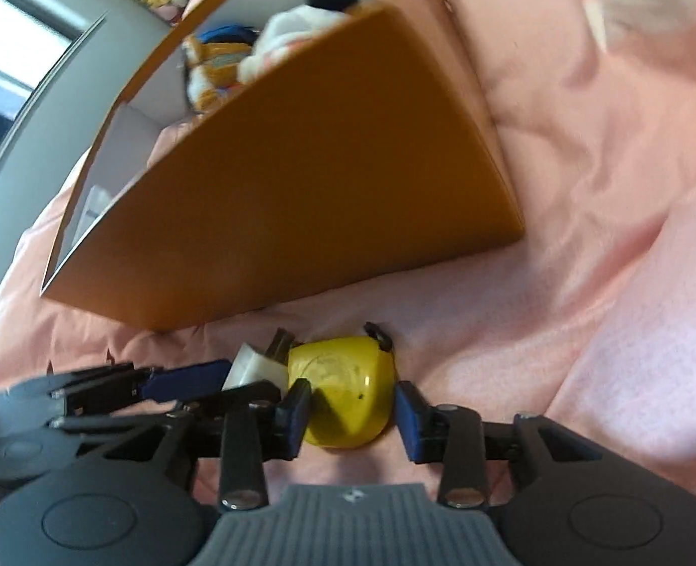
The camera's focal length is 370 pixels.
pixel of the yellow tape measure - 342,393
the spot at pixel 292,11 z-depth - 7.7 in
the spot at pixel 141,44 distance from lens - 59.7 in
